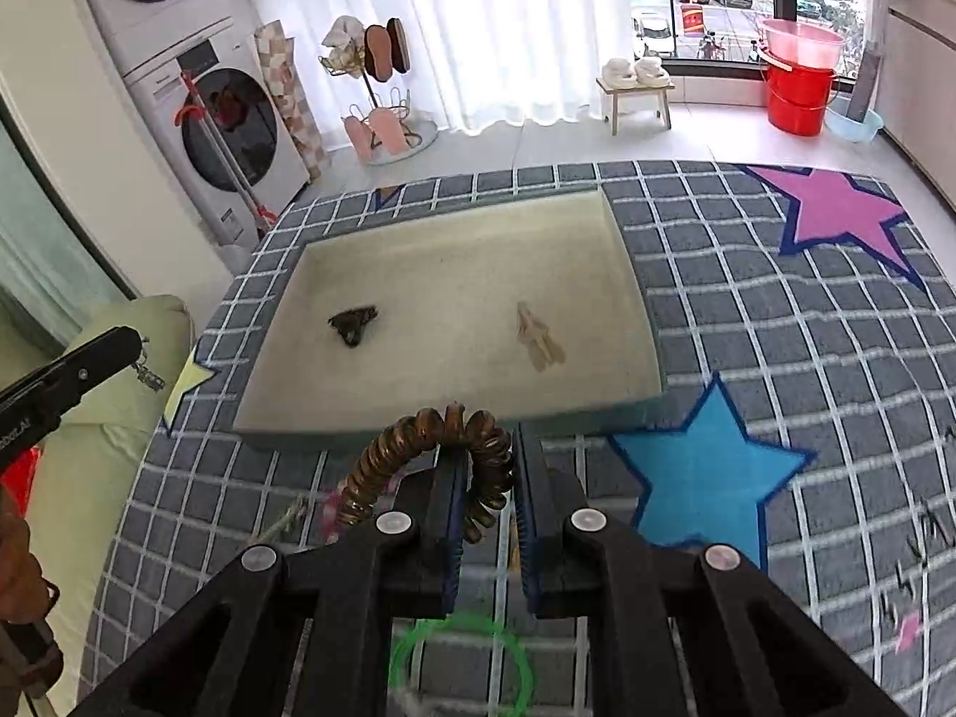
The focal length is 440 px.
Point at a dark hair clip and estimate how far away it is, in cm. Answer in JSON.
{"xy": [353, 323], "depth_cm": 33.6}
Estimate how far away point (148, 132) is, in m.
1.002
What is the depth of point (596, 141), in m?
1.569
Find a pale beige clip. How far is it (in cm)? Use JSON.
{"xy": [539, 340], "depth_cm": 30.2}
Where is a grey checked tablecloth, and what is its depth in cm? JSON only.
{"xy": [749, 297], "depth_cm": 28.8}
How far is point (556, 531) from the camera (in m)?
0.070
